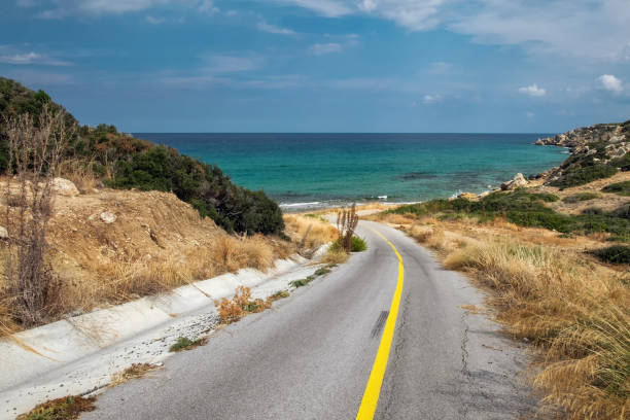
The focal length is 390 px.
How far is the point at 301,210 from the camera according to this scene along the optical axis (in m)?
49.9

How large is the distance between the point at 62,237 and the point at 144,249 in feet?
5.65

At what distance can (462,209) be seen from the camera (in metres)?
38.2

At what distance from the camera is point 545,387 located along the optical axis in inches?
165

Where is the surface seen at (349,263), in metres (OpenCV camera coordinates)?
(1.29, 1.98, 14.65)

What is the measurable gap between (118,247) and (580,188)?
145ft

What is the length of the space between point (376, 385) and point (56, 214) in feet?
24.7

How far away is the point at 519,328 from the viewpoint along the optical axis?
6219mm

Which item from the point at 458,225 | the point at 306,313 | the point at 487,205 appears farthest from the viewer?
the point at 487,205

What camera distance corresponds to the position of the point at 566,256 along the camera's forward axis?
1252cm

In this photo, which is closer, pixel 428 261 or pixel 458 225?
pixel 428 261

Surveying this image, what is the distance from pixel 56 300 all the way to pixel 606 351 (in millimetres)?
7129

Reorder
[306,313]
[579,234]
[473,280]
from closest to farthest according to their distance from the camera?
[306,313], [473,280], [579,234]

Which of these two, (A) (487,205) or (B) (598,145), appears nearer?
(A) (487,205)

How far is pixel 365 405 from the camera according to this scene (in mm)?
3898

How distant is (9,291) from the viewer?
5.49 metres

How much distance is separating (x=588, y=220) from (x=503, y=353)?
27757mm

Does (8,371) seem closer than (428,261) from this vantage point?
Yes

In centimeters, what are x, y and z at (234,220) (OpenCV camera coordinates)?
(-299, 40, 1455)

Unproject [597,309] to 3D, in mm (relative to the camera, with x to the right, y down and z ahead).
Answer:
(4229, 1487, 5879)

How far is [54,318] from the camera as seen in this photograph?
553cm

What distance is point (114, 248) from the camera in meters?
8.52

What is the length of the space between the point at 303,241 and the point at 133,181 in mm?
7646
